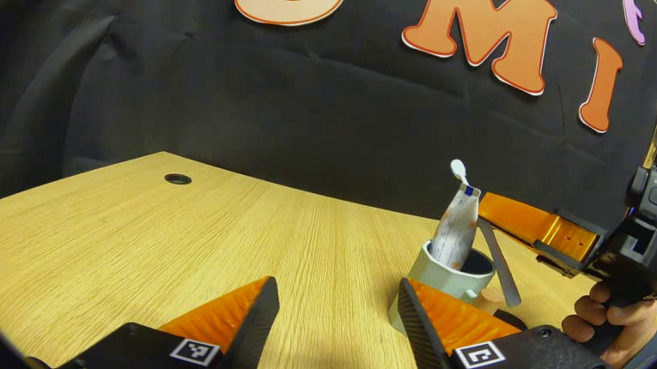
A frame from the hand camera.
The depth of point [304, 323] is 0.25 m.
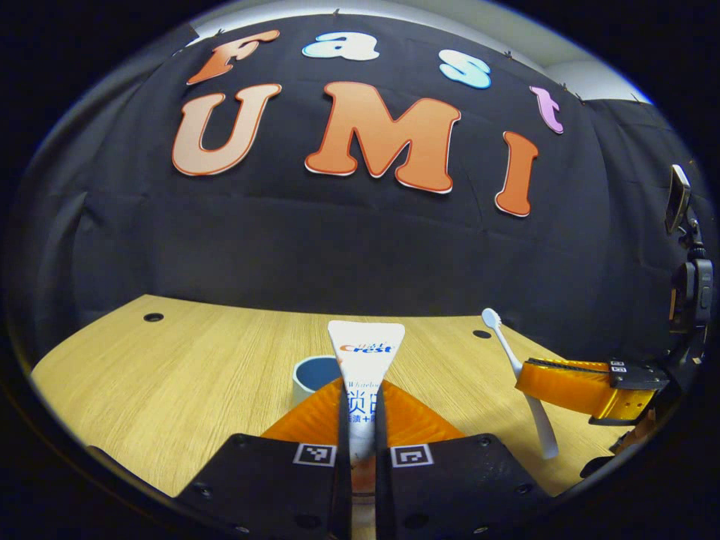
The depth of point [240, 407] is 0.26 m.
